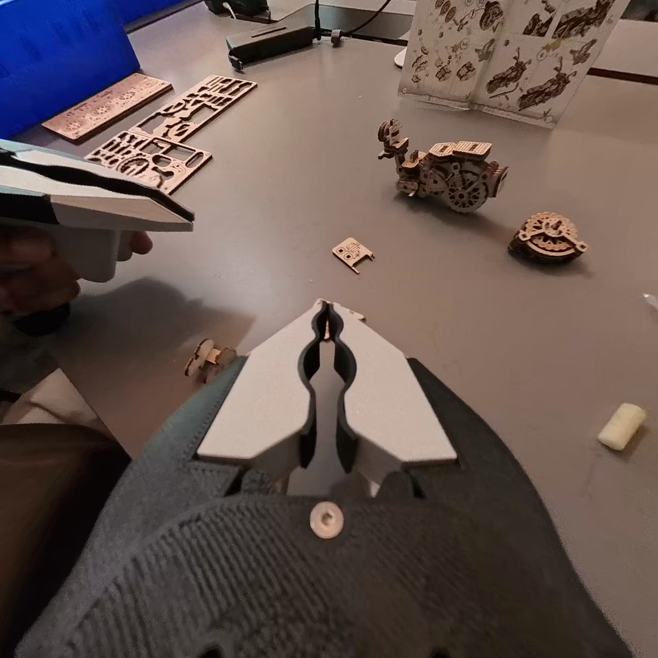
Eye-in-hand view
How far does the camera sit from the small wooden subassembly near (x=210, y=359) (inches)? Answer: 7.4 in
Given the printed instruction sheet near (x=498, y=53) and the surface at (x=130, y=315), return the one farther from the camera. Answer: the printed instruction sheet near (x=498, y=53)
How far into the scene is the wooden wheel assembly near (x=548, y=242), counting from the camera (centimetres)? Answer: 19.6 cm
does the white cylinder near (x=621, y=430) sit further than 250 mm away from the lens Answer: nope
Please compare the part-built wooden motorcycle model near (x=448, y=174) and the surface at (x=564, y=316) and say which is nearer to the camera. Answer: the surface at (x=564, y=316)
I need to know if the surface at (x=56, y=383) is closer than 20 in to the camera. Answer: yep
